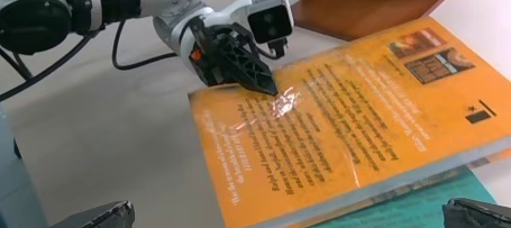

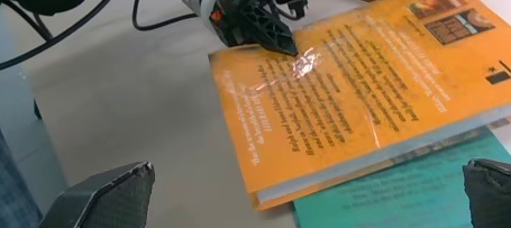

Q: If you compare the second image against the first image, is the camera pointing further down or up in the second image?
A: Down.
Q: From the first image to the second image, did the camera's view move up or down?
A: Down.
